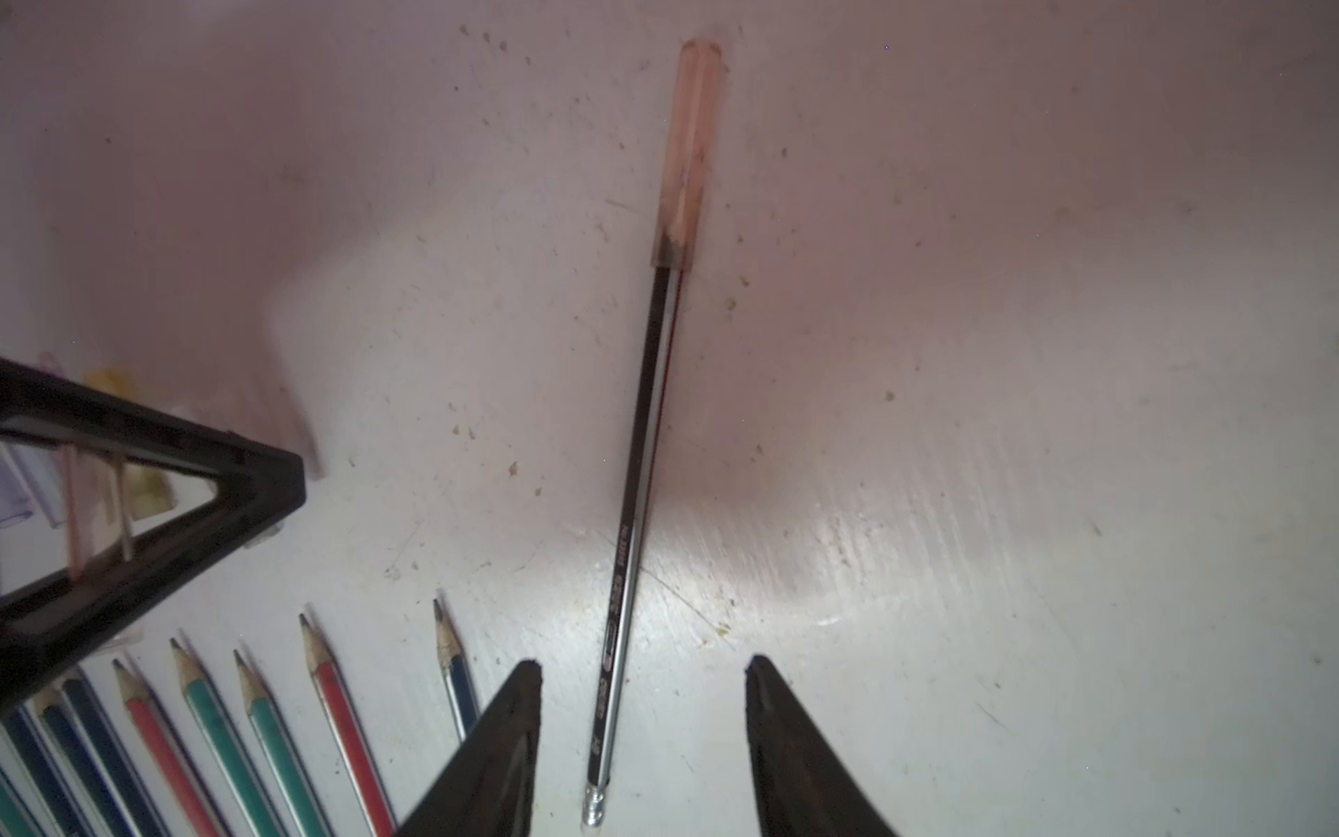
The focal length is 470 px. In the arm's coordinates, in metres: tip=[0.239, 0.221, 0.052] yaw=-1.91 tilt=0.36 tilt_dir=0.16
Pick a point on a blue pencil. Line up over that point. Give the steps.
Blue pencil: pixel (109, 751)
Where the gripper would land: (678, 578)
Offset right in the image ≈ -0.231 m
Offset up in the image ≈ -0.090 m
Image right, in the arm's axes = (cos(yaw), sin(yaw)) = (cos(-1.91), sin(-1.91)) = (-0.333, -0.943)
Image up, in the arm's axes = (-sin(yaw), cos(yaw)) = (0.943, -0.333)
Move = offset right · image right + offset up · image up = -0.231 · (-0.333, -0.943) + (-0.090) · (0.943, -0.333) = (-0.008, 0.248) m
Goal = tip + move = (0.239, 0.221) + (-0.008, 0.248) = (0.231, 0.469) m
Distance to move = √((-0.008)² + 0.248²) = 0.248 m
Already lined up (within 0.02 m)? 0.248 ≥ 0.02, so no
